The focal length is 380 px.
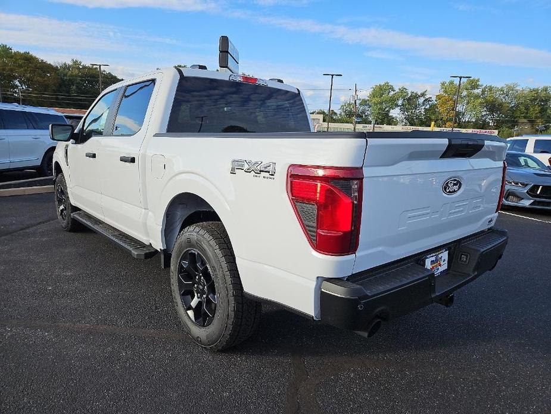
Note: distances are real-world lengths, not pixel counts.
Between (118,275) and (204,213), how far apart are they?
163 centimetres

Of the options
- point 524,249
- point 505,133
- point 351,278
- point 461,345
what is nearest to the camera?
point 351,278

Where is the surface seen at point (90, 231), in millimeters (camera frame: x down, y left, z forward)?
(350, 2690, 5496)

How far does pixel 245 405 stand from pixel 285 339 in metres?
0.75

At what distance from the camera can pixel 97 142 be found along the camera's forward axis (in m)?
4.01

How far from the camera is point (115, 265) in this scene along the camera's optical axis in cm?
423

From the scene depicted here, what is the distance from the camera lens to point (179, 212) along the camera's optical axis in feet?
9.87

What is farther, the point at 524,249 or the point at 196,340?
the point at 524,249

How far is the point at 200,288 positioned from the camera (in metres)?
2.64

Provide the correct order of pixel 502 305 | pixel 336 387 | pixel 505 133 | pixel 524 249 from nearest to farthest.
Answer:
pixel 336 387
pixel 502 305
pixel 524 249
pixel 505 133

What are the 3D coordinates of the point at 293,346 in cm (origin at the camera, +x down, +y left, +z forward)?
(100, -13, 273)

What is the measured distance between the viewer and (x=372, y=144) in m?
1.83

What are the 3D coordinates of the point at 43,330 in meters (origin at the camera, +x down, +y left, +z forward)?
(0.92, 1.74, 2.83)

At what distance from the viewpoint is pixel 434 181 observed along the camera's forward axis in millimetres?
2219

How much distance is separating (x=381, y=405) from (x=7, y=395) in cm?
211

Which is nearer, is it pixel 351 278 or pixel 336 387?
pixel 351 278

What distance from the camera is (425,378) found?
2.41 m

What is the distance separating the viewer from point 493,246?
2725 millimetres

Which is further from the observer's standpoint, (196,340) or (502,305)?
(502,305)

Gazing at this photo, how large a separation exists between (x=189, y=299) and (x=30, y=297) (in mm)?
1675

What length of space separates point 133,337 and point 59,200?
3567 mm

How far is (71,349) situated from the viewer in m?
2.59

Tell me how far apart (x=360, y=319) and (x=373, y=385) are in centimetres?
74
